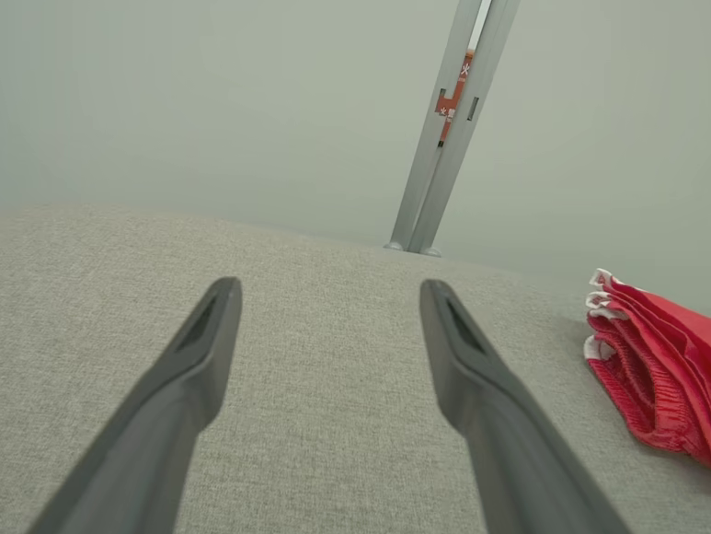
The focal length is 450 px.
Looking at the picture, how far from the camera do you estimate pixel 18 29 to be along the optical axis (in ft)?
1.94

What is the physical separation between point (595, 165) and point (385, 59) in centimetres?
38.3

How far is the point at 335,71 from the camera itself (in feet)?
2.16

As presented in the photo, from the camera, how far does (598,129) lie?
0.73 m

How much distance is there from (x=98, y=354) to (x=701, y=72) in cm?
87.0

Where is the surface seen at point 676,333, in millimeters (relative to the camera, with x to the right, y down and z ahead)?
(210, 44, 308)

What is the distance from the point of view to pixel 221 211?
2.460 ft

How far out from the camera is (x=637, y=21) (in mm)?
655

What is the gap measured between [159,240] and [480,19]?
1.792 ft

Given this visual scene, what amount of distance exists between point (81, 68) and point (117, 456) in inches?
29.52

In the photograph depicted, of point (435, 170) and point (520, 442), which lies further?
point (435, 170)

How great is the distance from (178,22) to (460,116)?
43.4cm

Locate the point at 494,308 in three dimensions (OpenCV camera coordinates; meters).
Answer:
(0.119, 0.036, 0.399)

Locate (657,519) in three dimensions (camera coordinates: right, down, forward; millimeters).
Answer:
(161, 135, 246)

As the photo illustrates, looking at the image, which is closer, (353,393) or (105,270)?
(353,393)

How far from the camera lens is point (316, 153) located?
0.71 meters

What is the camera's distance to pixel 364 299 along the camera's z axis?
36.3 centimetres

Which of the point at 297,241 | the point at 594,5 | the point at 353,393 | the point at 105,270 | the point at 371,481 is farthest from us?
the point at 594,5

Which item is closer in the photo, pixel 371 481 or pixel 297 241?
pixel 371 481

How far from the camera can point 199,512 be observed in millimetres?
193

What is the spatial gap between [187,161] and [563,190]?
619mm

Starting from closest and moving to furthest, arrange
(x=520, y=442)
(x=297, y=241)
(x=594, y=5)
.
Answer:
(x=520, y=442), (x=297, y=241), (x=594, y=5)

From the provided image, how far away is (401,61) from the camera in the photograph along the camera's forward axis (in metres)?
0.66
